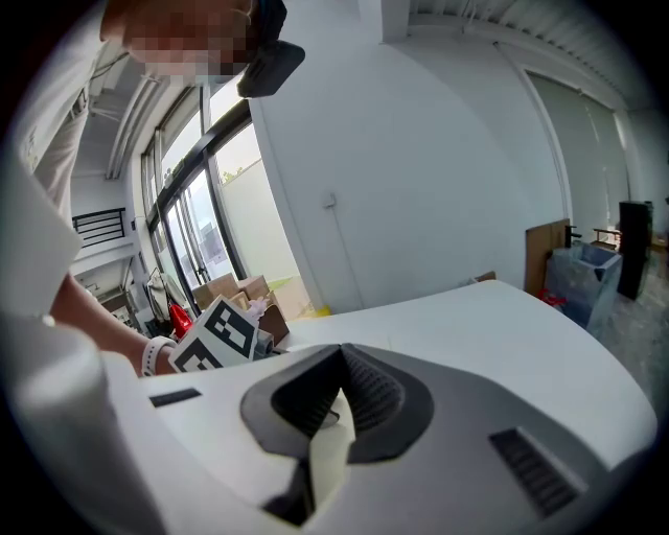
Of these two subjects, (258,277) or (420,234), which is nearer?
(420,234)

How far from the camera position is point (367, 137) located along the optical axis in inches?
31.45

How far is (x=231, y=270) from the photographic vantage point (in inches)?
66.86

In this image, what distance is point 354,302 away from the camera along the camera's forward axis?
3.648 feet

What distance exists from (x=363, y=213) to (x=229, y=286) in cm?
107.9

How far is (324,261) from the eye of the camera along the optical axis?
108.1cm

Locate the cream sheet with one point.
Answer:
[327, 443]

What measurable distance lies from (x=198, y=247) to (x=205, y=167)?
3.455ft

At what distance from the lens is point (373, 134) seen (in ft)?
2.575

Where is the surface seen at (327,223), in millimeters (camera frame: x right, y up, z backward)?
(-68, 278, -1003)

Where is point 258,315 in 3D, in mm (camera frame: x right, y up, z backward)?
(-251, -155, -458)

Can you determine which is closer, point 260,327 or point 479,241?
point 260,327

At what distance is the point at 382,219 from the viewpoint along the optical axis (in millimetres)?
921

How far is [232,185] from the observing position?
4.739 feet

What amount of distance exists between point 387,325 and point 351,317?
0.463 ft

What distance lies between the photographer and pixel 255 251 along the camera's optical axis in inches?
62.19

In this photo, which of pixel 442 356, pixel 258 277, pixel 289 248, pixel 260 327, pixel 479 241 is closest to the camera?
pixel 442 356

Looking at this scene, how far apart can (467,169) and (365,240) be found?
0.796 m
